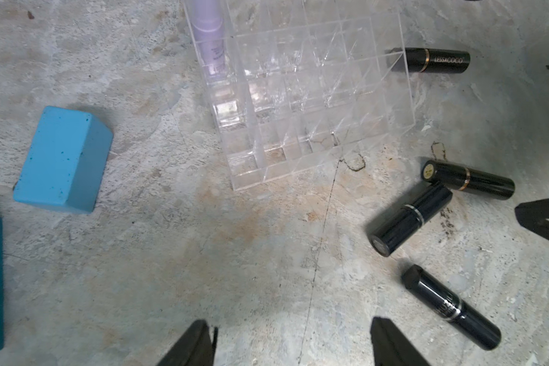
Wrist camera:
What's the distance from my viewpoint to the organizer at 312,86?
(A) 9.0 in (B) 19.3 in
(A)
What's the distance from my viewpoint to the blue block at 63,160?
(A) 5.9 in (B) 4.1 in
(A)
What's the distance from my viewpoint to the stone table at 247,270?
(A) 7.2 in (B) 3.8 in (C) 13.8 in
(A)
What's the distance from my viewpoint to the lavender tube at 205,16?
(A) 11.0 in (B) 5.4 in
(B)
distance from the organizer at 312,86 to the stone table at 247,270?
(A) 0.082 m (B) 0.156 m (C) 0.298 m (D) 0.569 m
(B)
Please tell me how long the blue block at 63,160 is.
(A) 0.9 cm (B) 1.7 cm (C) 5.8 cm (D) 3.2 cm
(C)
